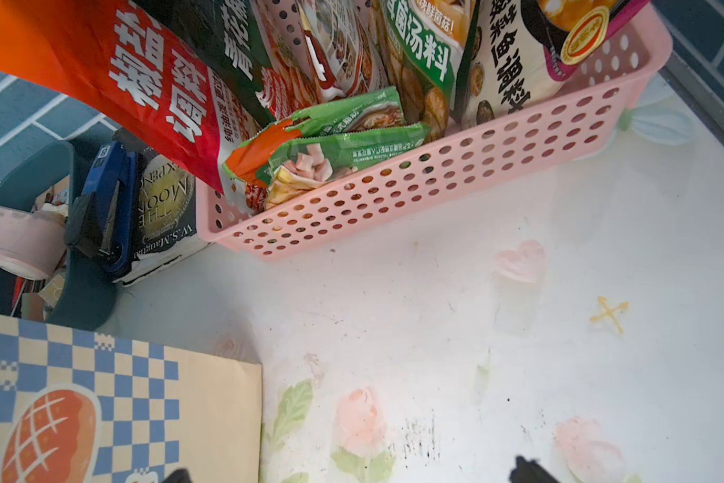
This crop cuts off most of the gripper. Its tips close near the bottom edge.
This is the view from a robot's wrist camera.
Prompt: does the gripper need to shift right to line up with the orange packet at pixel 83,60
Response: no

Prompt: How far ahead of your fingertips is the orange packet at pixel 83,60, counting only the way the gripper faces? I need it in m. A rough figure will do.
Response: 0.15

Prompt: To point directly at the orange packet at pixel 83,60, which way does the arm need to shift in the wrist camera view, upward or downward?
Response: up

